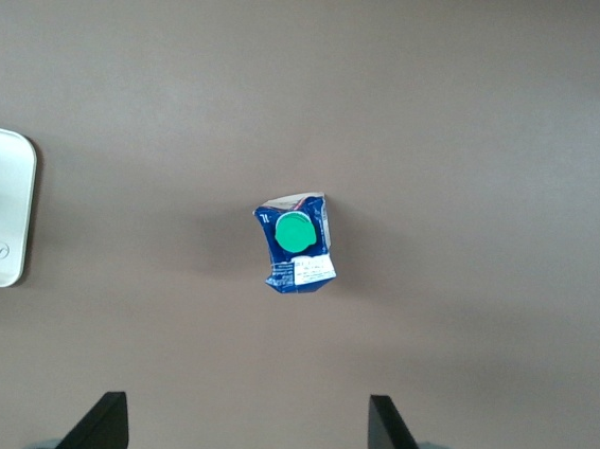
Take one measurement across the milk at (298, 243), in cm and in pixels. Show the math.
True size ≈ 5.2 cm
Endpoints: (268, 248), (329, 239)
Size in the image = √((329 - 268)² + (248 - 239)²) = 62 px
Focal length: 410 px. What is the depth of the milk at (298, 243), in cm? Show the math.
Depth = focal length × true size / size in the image = 410 × 5.2 / 62 = 34.4 cm
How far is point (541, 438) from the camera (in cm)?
55.4
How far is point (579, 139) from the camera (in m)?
0.487
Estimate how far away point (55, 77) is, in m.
0.538
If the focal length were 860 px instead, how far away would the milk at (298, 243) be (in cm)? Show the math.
Depth = focal length × true size / size in the image = 860 × 5.2 / 62 = 72.1 cm
